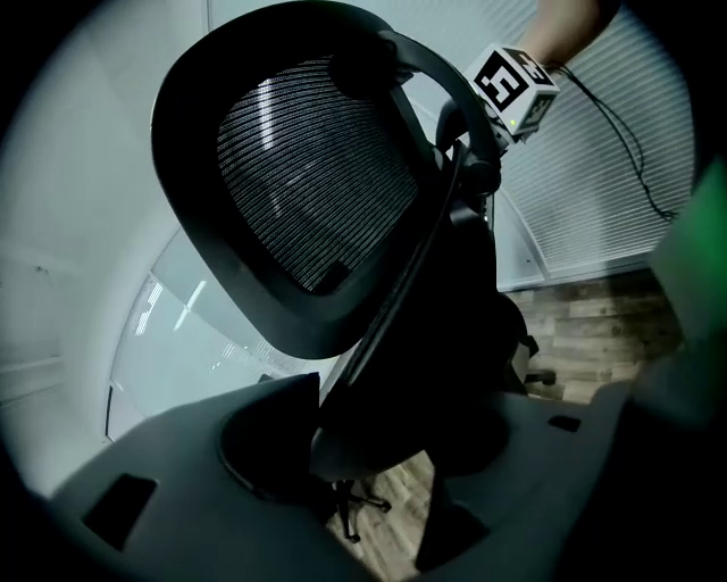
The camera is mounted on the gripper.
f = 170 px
### Need depth of the spot at pixel <255, 349> from the camera. (Unit: centimetres) Just the number.
122.2

### Roughly how far is the spot at pixel <255, 349> from the spot at pixel <274, 373> in the actual scene? (Unit: centimetres) Just the number.
25.4

### Depth of the spot at pixel <235, 317> from the viewer? (Unit: centimetres) Just the number.
119.7

### How much distance separates the camera from the spot at pixel <228, 349>? (Unit: centimetres) Just the number.
114.0

### how far away is the spot at pixel <235, 317> from the spot at pixel <215, 349>
(Unit: centimetres) Just the number.
32.4

### For this image, determine the depth of the spot at pixel <225, 316>. (Unit: centimetres) Just the number.
116.5

### What's the depth to the spot at pixel <215, 349>? (Unit: centimetres) Just the number.
109.6

